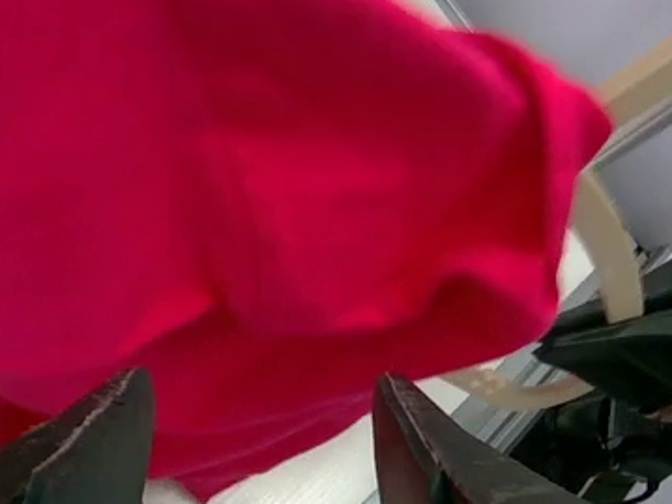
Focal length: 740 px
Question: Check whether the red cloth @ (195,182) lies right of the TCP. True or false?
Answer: false

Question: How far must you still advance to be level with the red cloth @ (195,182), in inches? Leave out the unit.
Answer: 2.5

